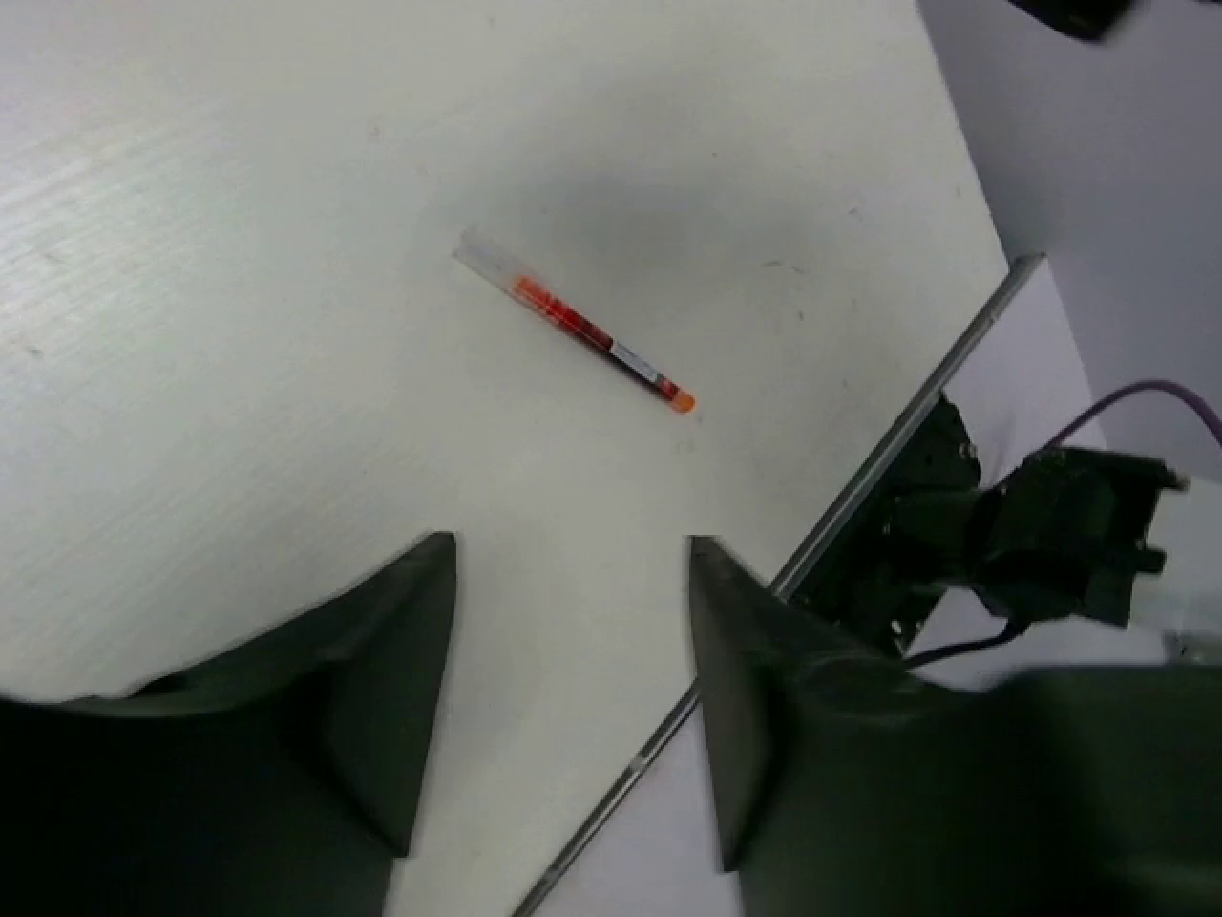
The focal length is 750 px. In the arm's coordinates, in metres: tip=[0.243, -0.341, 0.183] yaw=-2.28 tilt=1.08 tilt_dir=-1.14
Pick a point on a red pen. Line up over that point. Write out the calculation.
Red pen: pixel (478, 253)
Where the gripper would land: (320, 527)
Gap right in the picture ≈ 0.060 m
Gap up in the picture ≈ 0.112 m
Picture right, in the arm's axes = (cos(yaw), sin(yaw)) = (cos(-2.28), sin(-2.28)) = (-0.651, -0.759)
Picture up, in the arm's axes = (-sin(yaw), cos(yaw)) = (0.759, -0.651)
Move = gap right · picture right + gap up · picture up = 0.060 · (-0.651, -0.759) + 0.112 · (0.759, -0.651) = (0.046, -0.118) m
Goal = tip + move = (0.243, -0.341) + (0.046, -0.118) = (0.289, -0.459) m
Length of the move = √(0.046² + (-0.118)²) = 0.127 m
Lined up before moving (within 0.02 m)? 0.127 ≥ 0.02, so no
